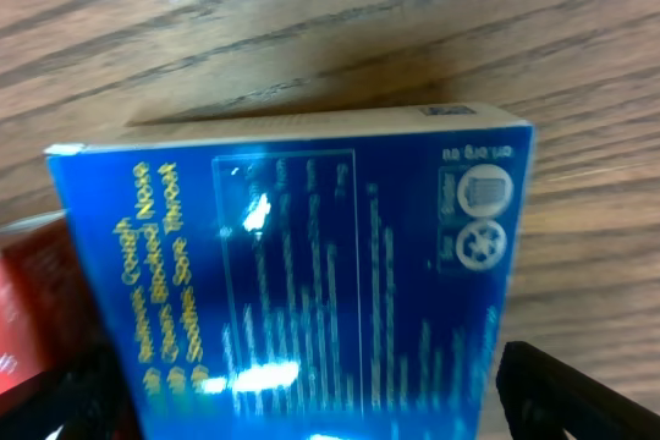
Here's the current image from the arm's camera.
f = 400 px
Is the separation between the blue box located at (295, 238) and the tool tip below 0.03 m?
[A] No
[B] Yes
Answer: A
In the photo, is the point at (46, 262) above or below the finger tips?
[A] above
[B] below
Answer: A
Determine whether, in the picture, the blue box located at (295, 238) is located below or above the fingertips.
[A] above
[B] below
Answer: A
